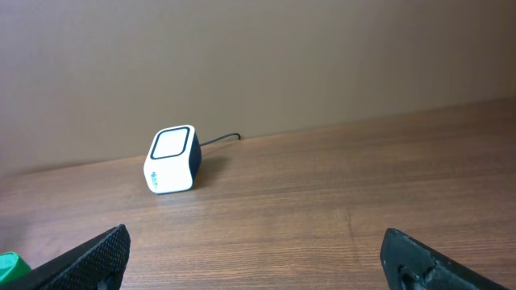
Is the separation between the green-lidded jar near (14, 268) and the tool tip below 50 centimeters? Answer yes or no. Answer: Yes
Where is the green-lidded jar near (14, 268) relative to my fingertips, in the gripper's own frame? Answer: Left 25.1 centimeters; down 15.9 centimeters; forward 11.9 centimeters
